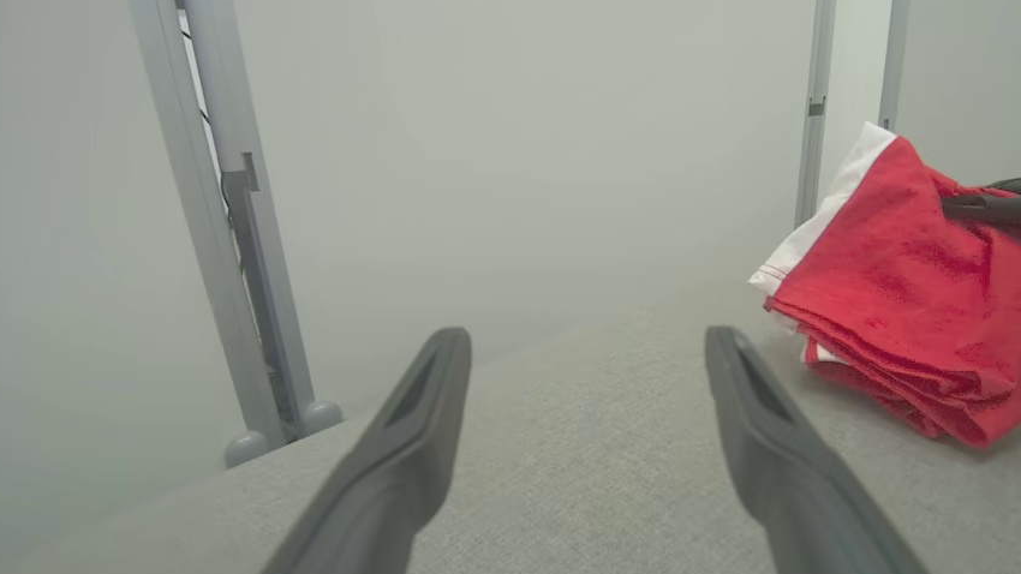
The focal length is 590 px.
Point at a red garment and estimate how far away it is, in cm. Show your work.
Pixel: (963, 312)
Endpoints: (882, 404), (1001, 230)
Span in pixels = sqrt((1001 - 882)^2 + (404 - 230)^2) = 211 px
Physical span ≈ 11.4 cm
Depth = focal length * physical span / span in pixels = 590 * 11.4 / 211 = 31.9 cm
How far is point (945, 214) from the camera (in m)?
0.33
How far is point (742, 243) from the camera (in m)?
1.06
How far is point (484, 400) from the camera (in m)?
0.39
